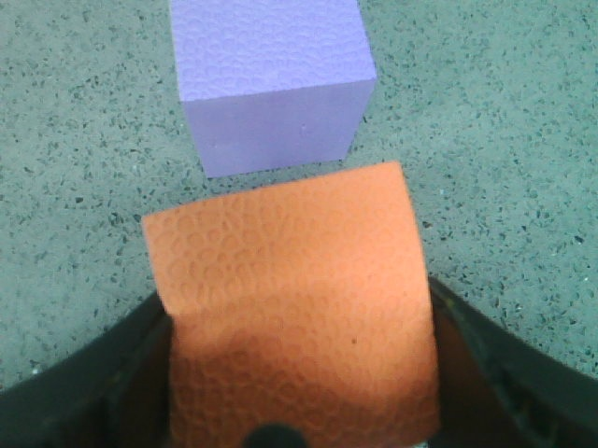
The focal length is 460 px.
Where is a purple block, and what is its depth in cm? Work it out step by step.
Location: (277, 75)
Edge pixels: (179, 90), (374, 68)
Apparent size = √((374 − 179)² + (90 − 68)²) = 196 px
Actual size ≈ 5.9 cm
Depth = focal length × actual size / apparent size = 460 × 5.9 / 196 = 13.8 cm
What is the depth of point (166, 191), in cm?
18.7
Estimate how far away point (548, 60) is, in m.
0.221
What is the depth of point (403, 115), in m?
0.206
